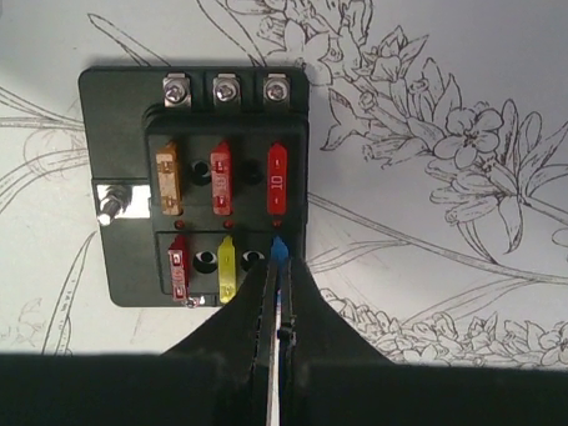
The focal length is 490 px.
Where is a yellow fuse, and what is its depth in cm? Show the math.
Pixel: (164, 156)
Edges: (165, 147), (173, 214)
Apparent size = sqrt((173 - 165)^2 + (214 - 147)^2) = 67 px
Real size: about 2.1 cm
Distance = focal length * real size / apparent size = 490 * 2.1 / 67 = 15.4 cm
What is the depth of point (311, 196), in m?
0.171
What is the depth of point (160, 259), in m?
0.162
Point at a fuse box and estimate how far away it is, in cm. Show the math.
Pixel: (197, 150)
Edges: (193, 68), (196, 304)
Apparent size = sqrt((196 - 193)^2 + (304 - 68)^2) = 236 px
Real size: about 7.7 cm
Distance = focal length * real size / apparent size = 490 * 7.7 / 236 = 16.0 cm
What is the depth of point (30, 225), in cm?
17.2
